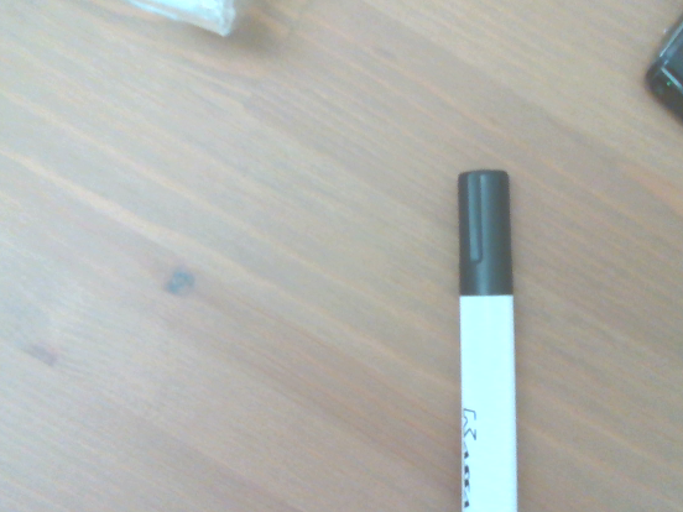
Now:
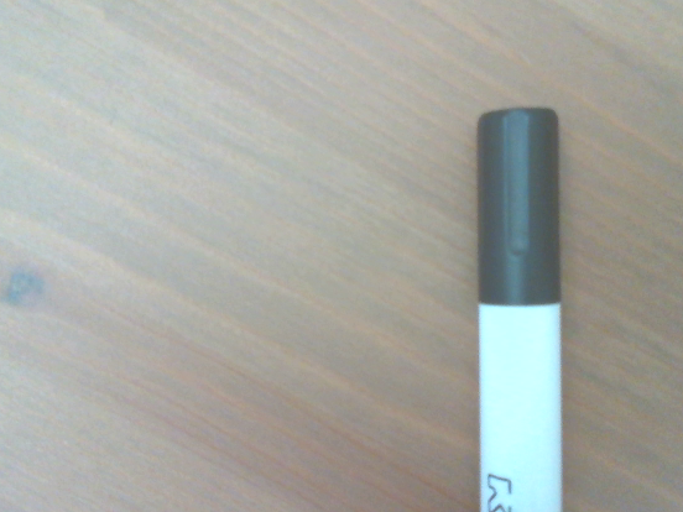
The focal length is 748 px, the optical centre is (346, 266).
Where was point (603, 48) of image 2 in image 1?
[566, 134]
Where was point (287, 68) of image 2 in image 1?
[359, 142]
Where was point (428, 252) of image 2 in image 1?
[450, 265]
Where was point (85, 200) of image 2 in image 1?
[224, 226]
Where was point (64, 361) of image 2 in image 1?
[205, 333]
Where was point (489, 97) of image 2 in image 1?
[491, 163]
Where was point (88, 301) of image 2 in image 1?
[222, 292]
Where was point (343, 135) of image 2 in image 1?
[395, 186]
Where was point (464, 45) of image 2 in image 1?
[475, 129]
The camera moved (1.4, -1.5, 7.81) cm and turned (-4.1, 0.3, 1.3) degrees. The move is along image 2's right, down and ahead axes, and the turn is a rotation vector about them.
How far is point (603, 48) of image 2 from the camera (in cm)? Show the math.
Match in image 1: (566, 134)
Lens distortion: small
With the camera's turn undone = (566, 134) rotated by (4.1, -0.3, -1.3) degrees = (561, 73)
Disparity in x = 561 - 603 = -42 px
Pixels from centre = 561 - 346 = 215 px
Depth = (focal length * move right - pixels from centre * move ahead) / disparity = (748 * 1.4 - 215 * 7.81) / (-42) = (1047.2 - 1679.15) / (-42) = -631.95 / (-42) = 15.0 cm
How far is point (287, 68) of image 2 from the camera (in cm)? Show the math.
Match in image 1: (359, 142)
Lens distortion: small
With the camera's turn undone = (359, 142) rotated by (4.1, -0.3, -1.3) degrees = (352, 86)
Disparity in x = 352 - 287 = 65 px
Pixels from centre = 352 - 346 = 6 px
Depth = (focal length * move right - pixels from centre * move ahead) / disparity = (748 * 1.4 - 6 * 7.81) / 65 = (1047.2 - 46.86) / 65 = 1000.34 / 65 = 15.4 cm
